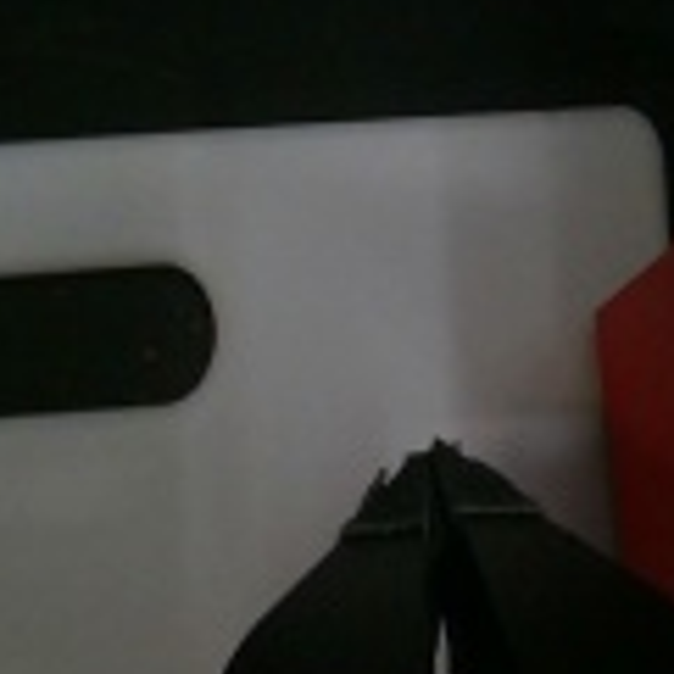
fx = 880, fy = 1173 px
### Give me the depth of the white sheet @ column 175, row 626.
17.7 centimeters.

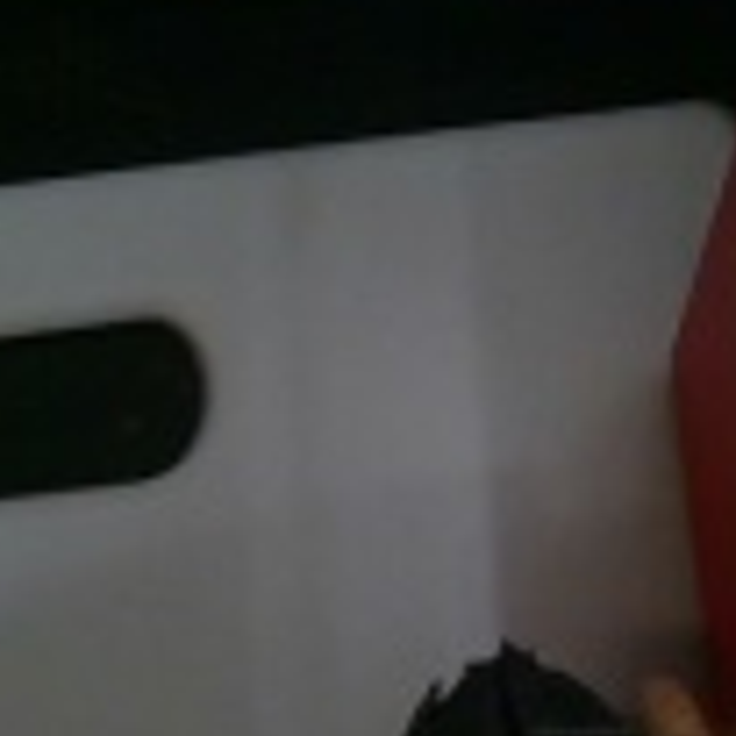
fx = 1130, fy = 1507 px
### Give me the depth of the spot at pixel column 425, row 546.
18.8 centimeters.

